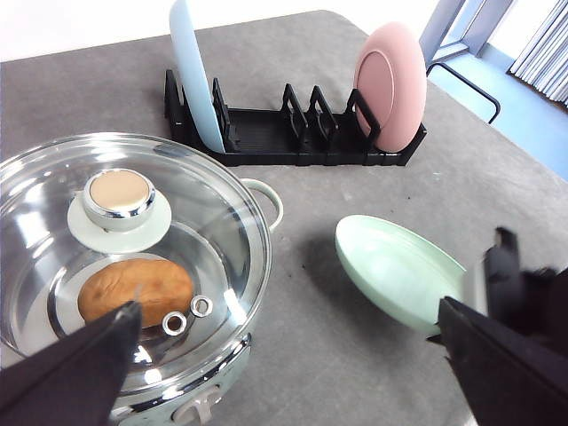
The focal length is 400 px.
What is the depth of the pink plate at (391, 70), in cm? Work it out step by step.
Actual size ≈ 17.2 cm
Edge pixels: (374, 31), (412, 137)
Apparent size = sqrt((412 - 374)^2 + (137 - 31)^2) = 113 px
Depth = focal length * actual size / apparent size = 400 * 17.2 / 113 = 60.9 cm
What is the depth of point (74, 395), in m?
0.09
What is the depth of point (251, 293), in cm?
33.1
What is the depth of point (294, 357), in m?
0.45
